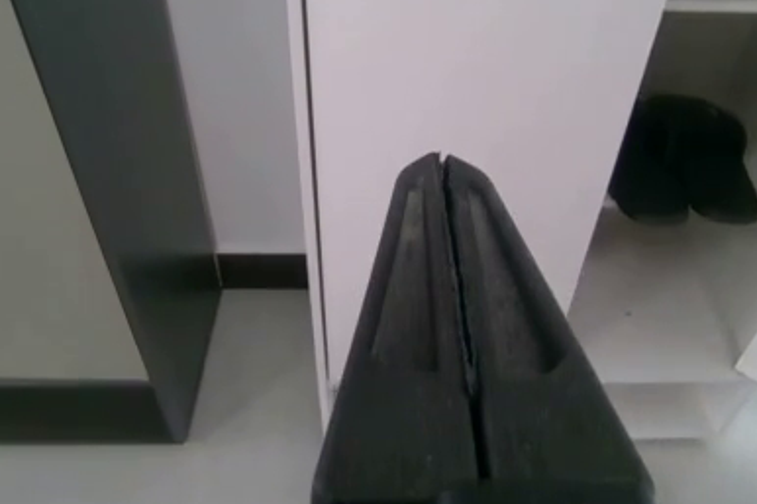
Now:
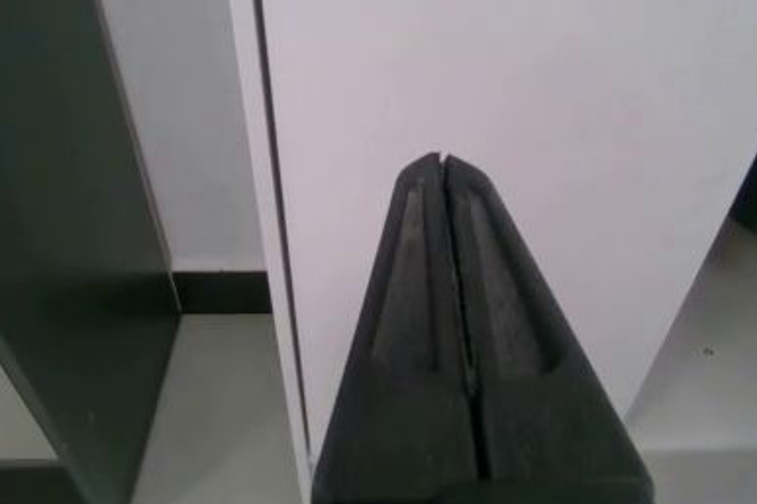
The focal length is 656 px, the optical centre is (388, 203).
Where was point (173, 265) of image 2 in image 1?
[218, 248]
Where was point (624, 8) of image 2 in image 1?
[523, 85]
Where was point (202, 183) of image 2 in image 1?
[245, 183]
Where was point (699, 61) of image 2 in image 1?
[572, 114]
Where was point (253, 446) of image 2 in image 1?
[282, 387]
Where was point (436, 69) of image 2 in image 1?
[415, 119]
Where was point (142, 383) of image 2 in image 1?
[197, 337]
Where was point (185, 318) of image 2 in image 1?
[225, 292]
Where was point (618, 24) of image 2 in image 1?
[521, 94]
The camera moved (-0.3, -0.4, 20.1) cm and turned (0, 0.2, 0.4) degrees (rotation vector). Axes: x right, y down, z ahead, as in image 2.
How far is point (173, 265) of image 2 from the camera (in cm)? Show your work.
Same point in image 1: (218, 248)
Lens distortion: small
Corrected for the turn = (218, 248) rotated by (0, -0.2, -0.4) degrees = (216, 249)
Parallax in x = 216 - 173 = 43 px
Pixels from centre = 216 - 388 = -172 px
Depth = (focal length * move right - pixels from centre * move ahead) / parallax = (656 * (-0.3) - (-172) * 20.1) / 43 = (-196.8 - (-3457.2)) / 43 = 3260.4 / 43 = 75.8 cm
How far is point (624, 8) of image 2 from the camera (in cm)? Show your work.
Same point in image 1: (523, 85)
Lens distortion: small
Corrected for the turn = (523, 85) rotated by (0, -0.2, -0.4) degrees = (520, 84)
Parallax in x = 520 - 624 = -104 px
Pixels from centre = 520 - 388 = 132 px
Depth = (focal length * move right - pixels from centre * move ahead) / parallax = (656 * (-0.3) - 132 * 20.1) / (-104) = (-196.8 - 2653.2) / (-104) = -2850 / (-104) = 27.4 cm
